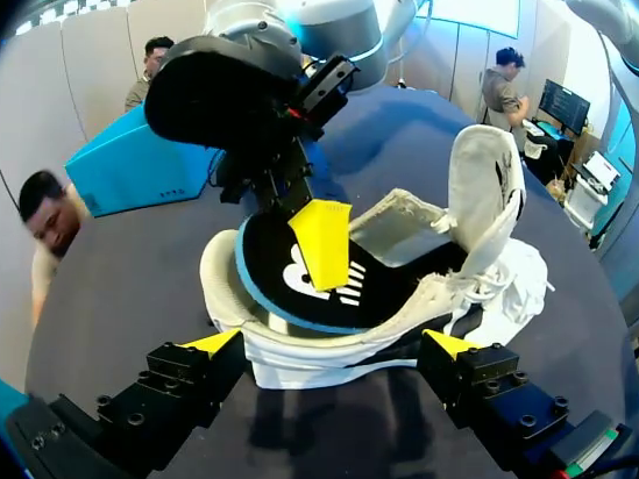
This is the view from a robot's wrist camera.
Please determine whether the spot at pixel (333,150) is closer to the camera than the spot at pixel (311,417).
No.
How far does the camera sit from the spot at pixel (217,306) (metres)?
0.111 meters.
What's the camera's distance to the spot at pixel (413,238) (metres)?
0.151 meters.
Tell me the distance from the viewpoint to the spot at pixel (460,83). (in metres)
1.526 meters.
Quick one: depth of the spot at pixel (156,319) (metres)?
0.212 meters.
